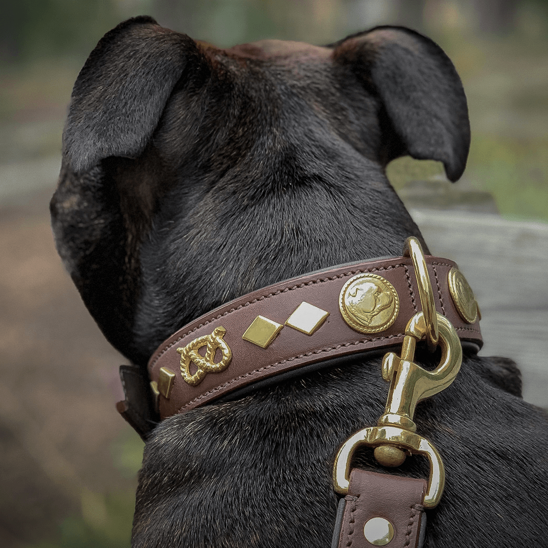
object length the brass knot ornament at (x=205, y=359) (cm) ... 3
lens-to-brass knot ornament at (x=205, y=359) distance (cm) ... 39
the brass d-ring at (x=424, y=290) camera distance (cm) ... 36
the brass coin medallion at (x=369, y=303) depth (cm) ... 37
